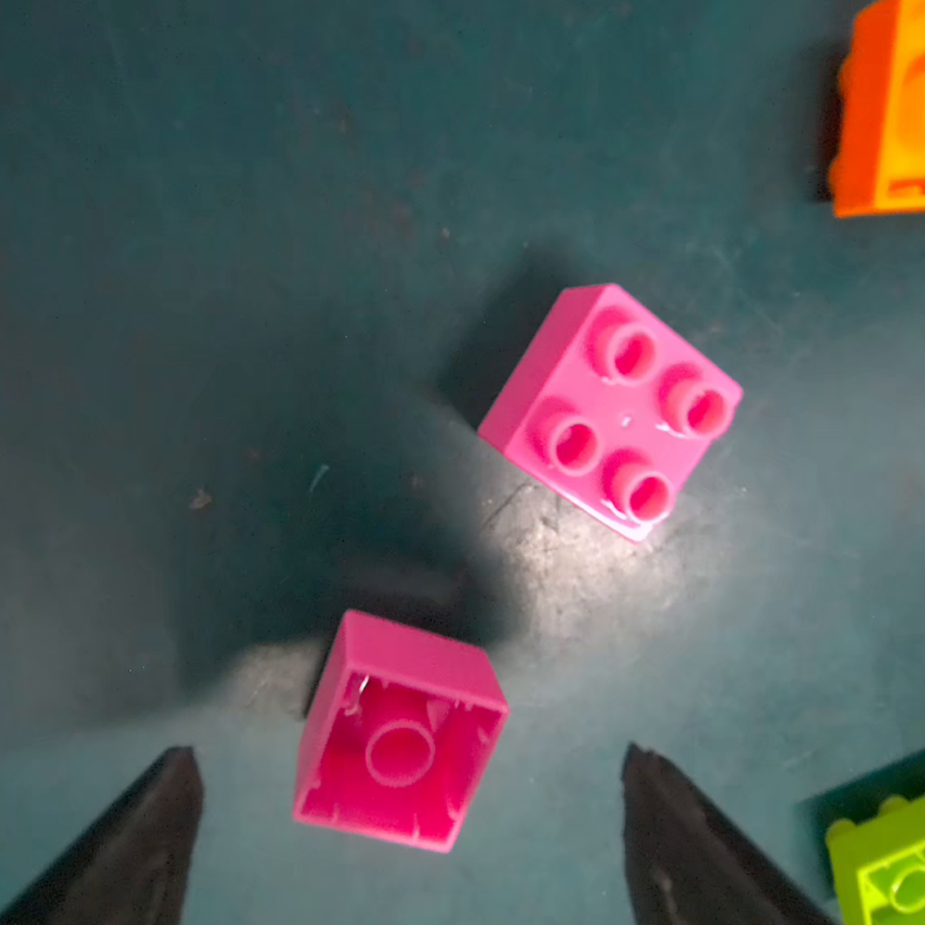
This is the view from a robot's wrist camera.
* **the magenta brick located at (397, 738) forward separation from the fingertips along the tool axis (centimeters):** 0.7
